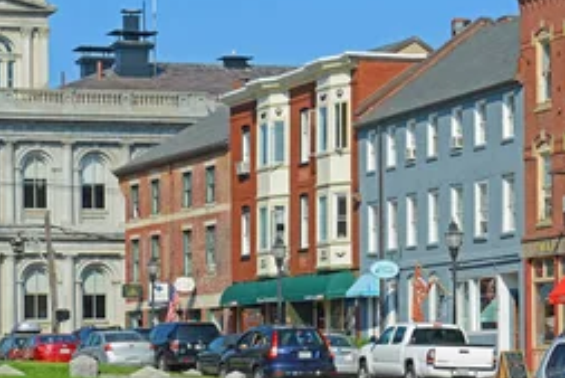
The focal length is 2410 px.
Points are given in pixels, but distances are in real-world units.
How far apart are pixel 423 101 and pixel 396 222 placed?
503cm

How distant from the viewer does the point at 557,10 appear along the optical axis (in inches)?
2662

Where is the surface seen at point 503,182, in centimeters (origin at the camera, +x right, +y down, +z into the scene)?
(648, -20, 7124)

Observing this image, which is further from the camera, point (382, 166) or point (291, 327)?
point (382, 166)

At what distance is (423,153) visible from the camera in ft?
252

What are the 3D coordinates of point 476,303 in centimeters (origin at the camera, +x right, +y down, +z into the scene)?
(590, 347, 7378)

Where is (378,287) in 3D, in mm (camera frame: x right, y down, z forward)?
(3154, 3234, 79567)

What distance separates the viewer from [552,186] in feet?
223

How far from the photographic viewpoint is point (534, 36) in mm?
69029

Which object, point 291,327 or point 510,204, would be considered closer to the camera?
point 291,327

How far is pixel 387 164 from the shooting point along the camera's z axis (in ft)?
263

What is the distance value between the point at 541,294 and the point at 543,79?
6.08 meters

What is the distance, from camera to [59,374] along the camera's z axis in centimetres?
4742

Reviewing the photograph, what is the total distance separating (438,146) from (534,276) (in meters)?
7.92

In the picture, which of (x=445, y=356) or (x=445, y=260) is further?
(x=445, y=260)

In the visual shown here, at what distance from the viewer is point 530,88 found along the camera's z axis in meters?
69.0

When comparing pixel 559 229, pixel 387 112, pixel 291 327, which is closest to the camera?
pixel 291 327

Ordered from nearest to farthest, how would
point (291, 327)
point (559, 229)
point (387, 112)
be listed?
point (291, 327)
point (559, 229)
point (387, 112)

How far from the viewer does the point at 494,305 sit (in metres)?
72.1

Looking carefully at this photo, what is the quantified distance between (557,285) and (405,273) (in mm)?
11816

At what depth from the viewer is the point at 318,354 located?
5298 centimetres

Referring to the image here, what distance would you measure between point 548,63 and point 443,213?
8.62 m

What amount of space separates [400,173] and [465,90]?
629cm
